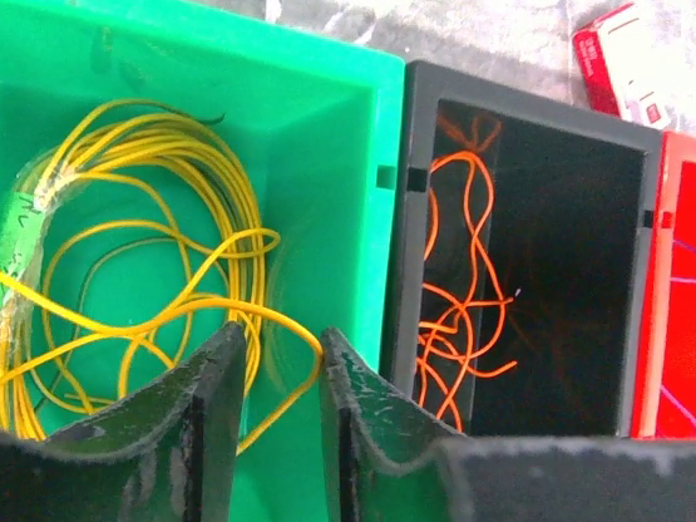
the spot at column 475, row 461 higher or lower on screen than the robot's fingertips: Lower.
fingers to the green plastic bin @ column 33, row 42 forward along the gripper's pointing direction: 48 millimeters.
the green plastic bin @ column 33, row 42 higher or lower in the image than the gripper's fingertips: Higher.
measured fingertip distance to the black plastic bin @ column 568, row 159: 153 millimeters.
